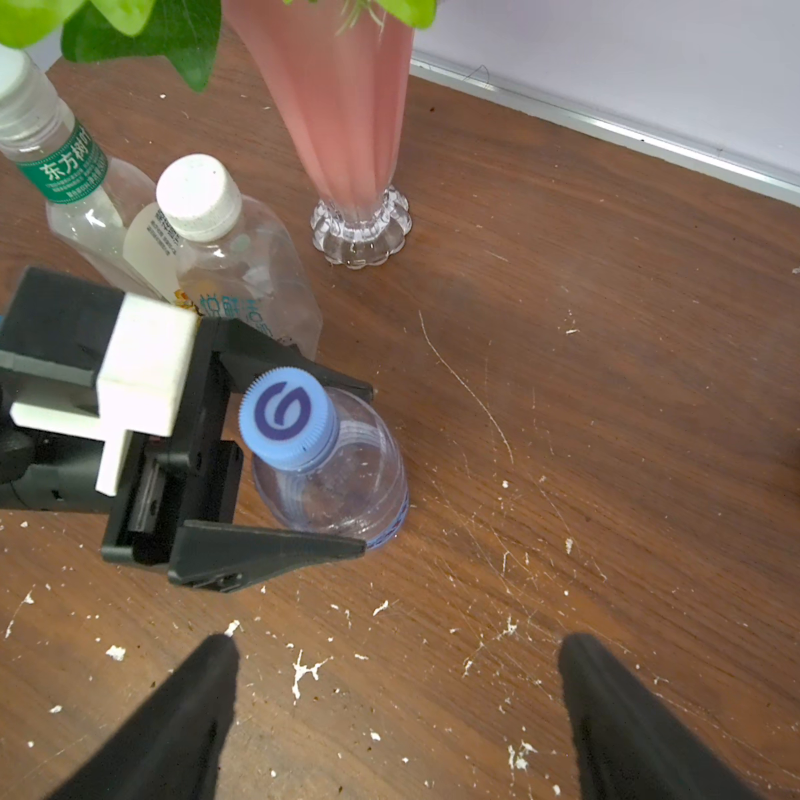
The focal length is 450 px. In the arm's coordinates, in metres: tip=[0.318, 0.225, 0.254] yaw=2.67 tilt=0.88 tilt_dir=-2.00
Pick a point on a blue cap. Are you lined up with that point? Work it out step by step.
Blue cap: pixel (286, 418)
Spot straight below the gripper: (396, 627)
Gap right in the picture ≈ -0.039 m
Gap up in the picture ≈ 0.072 m
Picture right, in the arm's axes = (cos(yaw), sin(yaw)) = (cos(2.67), sin(2.67)) = (-0.891, 0.454)
Picture up, in the arm's axes = (-sin(yaw), cos(yaw)) = (-0.454, -0.891)
Move = gap right * picture right + gap up * picture up = -0.039 * (-0.891, 0.454) + 0.072 * (-0.454, -0.891) = (0.002, -0.082) m
Target = tip + move = (0.318, 0.225) + (0.002, -0.082) = (0.320, 0.143) m
Distance to move = sqrt(0.002^2 + (-0.082)^2) = 0.082 m
Lined up (within 0.02 m)? 0.082 >= 0.02, so no
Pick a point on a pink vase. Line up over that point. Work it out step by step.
Pink vase: pixel (340, 105)
Spot straight below the gripper: (396, 627)
Gap right in the picture ≈ -0.030 m
Gap up in the picture ≈ 0.261 m
Picture right, in the arm's axes = (cos(yaw), sin(yaw)) = (cos(2.67), sin(2.67)) = (-0.891, 0.454)
Picture up, in the arm's axes = (-sin(yaw), cos(yaw)) = (-0.454, -0.891)
Move = gap right * picture right + gap up * picture up = -0.030 * (-0.891, 0.454) + 0.261 * (-0.454, -0.891) = (-0.092, -0.246) m
Target = tip + move = (0.318, 0.225) + (-0.092, -0.246) = (0.226, -0.021) m
Distance to move = sqrt((-0.092)^2 + (-0.246)^2) = 0.263 m
Lined up before moving (within 0.02 m)? 0.263 >= 0.02, so no
